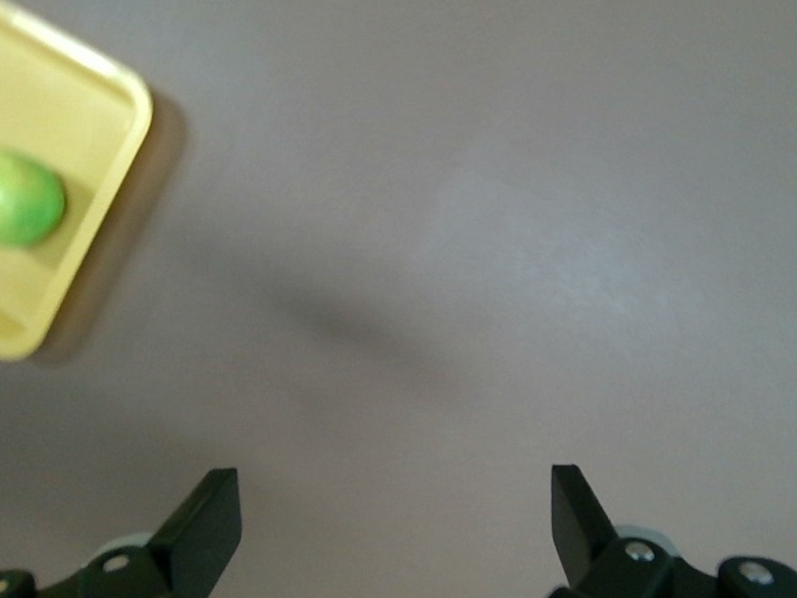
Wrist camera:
(1) If the gripper were to line up with the green apple @ (26,195), would it shift left or right?
Solution: Left.
(2) How far does the green apple @ (26,195) lie from the point of view of this shot?
Solution: Roughly 16.0 inches.
